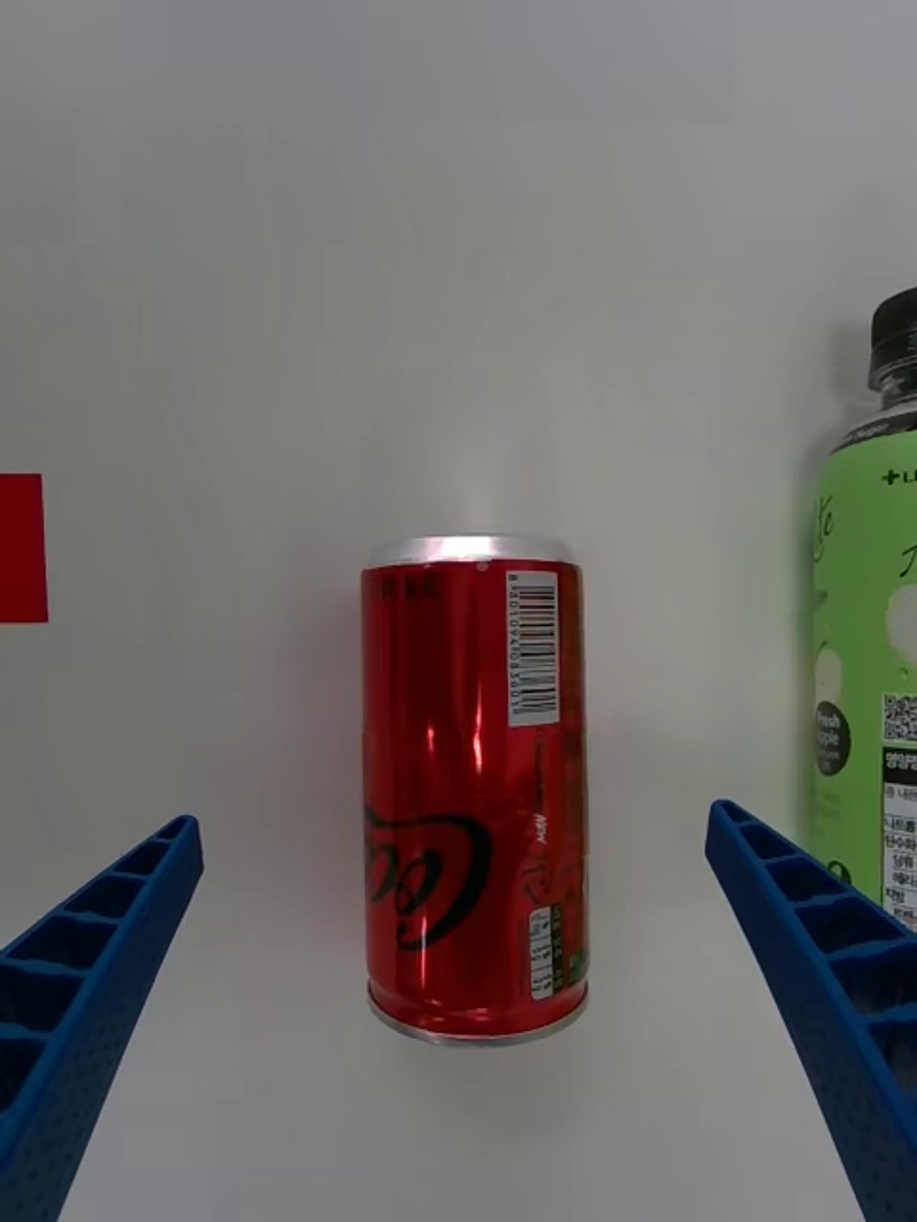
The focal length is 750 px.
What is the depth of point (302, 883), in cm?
19.2
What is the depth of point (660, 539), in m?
0.227
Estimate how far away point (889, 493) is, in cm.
19.8
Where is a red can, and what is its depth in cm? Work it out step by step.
Location: (472, 787)
Edge pixels: (472, 535), (478, 1041)
Apparent span = √((478 − 472)² + (1041 − 535)²) = 506 px
True span ≈ 10.4 cm
Depth = focal length × true span / apparent span = 750 × 10.4 / 506 = 15.4 cm
